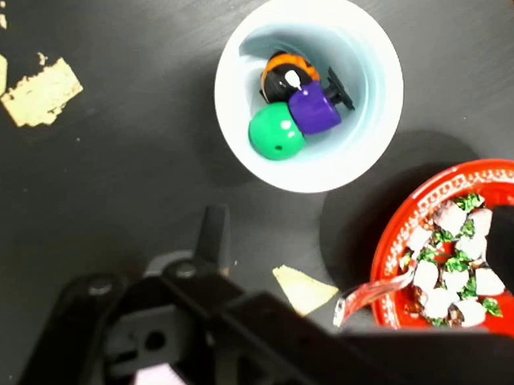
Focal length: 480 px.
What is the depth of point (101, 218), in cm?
34.2
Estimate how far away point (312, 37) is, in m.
0.295
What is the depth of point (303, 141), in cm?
28.4
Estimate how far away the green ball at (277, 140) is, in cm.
27.8
